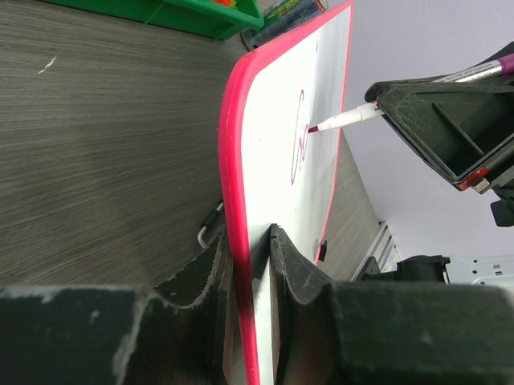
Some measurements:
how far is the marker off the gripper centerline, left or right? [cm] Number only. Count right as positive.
+16.3

